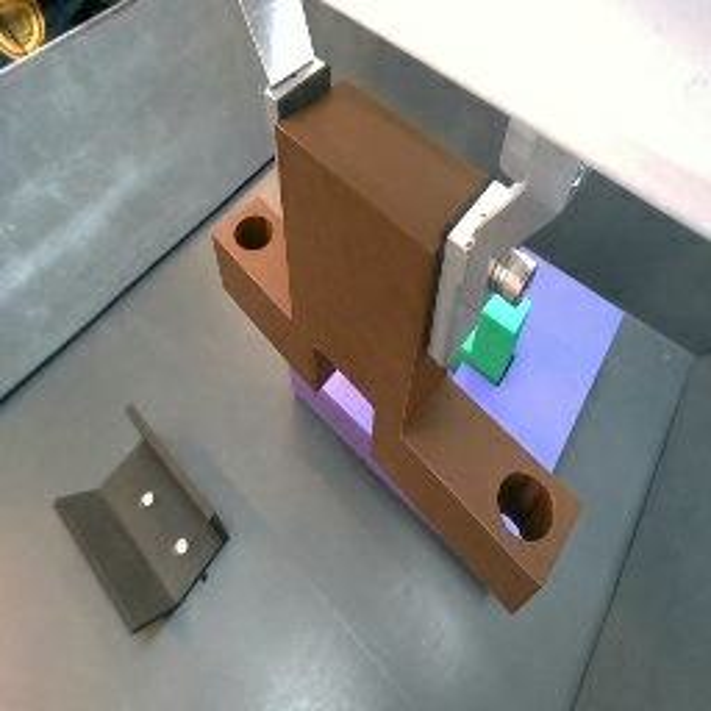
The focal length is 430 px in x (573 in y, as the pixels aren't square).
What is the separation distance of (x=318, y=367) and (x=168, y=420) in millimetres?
299

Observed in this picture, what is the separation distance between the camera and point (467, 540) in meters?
0.157

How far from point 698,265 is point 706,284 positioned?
17 mm

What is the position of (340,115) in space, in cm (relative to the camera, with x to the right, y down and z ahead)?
(-0.2, -5.5, 13.2)

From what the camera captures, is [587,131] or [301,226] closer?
[587,131]

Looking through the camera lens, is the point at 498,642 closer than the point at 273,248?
No

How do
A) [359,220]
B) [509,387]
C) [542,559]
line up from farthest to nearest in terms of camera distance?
[509,387] > [542,559] > [359,220]

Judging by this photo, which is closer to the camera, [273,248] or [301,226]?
[301,226]

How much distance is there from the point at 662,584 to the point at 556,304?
19.4cm

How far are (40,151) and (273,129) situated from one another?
1.536ft

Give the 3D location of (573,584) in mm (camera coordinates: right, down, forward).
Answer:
(187, 143, 355)

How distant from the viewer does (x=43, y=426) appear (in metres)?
0.437

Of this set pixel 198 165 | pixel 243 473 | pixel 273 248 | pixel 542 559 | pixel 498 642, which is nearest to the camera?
pixel 542 559

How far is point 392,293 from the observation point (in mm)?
123

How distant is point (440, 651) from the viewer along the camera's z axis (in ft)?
1.106

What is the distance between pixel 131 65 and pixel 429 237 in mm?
548

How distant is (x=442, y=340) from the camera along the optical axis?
0.121m

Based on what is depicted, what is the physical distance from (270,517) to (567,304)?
0.319 meters

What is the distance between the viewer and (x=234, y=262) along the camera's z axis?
7.95 inches

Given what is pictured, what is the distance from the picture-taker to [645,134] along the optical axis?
0.061 meters

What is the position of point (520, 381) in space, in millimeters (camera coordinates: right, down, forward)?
(152, 18, 380)

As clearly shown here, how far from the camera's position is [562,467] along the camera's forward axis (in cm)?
40.1

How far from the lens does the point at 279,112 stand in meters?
0.129
